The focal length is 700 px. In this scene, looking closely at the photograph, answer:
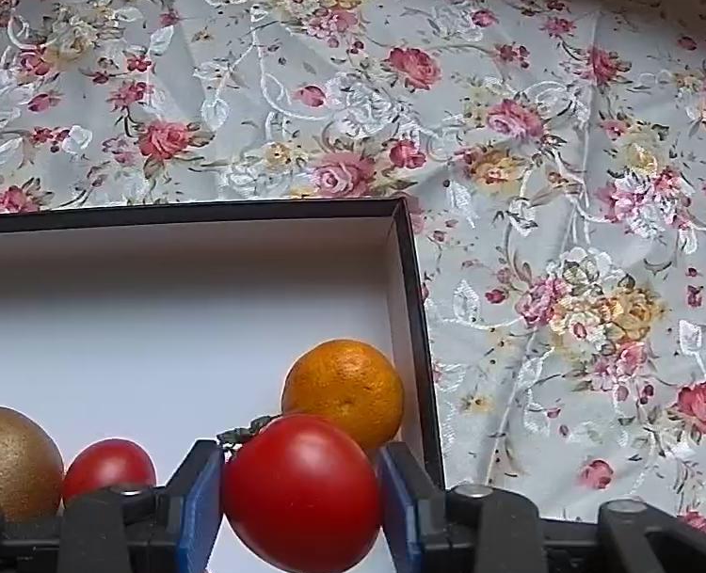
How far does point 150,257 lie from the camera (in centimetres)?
26.6

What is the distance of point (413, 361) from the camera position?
0.241 m

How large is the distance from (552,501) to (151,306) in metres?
0.171

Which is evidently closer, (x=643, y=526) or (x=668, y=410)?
(x=643, y=526)

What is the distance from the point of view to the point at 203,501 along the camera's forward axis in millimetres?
111

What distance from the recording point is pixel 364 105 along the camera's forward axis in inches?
12.25

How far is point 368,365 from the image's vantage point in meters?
0.230

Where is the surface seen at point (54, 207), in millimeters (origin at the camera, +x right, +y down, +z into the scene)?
(-126, -34, 278)

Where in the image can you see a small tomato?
[108,468]

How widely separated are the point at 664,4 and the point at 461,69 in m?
0.149

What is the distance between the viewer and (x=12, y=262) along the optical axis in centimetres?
25.6

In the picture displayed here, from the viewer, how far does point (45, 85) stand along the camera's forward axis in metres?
0.303

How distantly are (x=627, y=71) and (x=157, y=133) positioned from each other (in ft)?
0.790

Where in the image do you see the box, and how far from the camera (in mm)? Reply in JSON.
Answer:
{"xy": [56, 218], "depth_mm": 233}

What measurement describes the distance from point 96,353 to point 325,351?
90 mm

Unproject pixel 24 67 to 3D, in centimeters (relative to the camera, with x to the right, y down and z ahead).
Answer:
(-15.8, -10.8, 30.4)

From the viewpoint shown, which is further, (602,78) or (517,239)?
(602,78)

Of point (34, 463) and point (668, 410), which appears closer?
point (34, 463)

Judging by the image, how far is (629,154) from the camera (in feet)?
1.049
